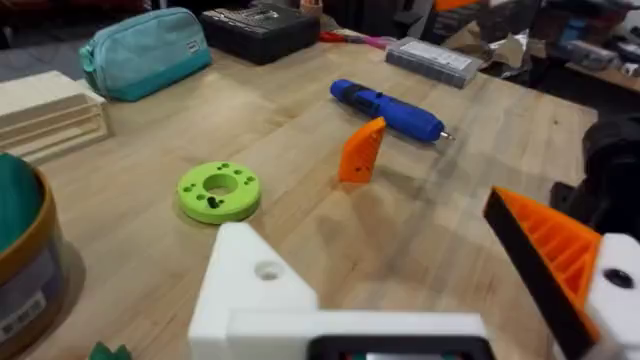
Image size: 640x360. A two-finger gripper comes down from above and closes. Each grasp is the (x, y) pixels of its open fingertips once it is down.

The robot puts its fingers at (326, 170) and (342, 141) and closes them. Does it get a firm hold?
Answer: No

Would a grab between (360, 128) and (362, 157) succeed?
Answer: Yes

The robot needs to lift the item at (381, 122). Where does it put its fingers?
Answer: [[341, 139], [389, 146]]

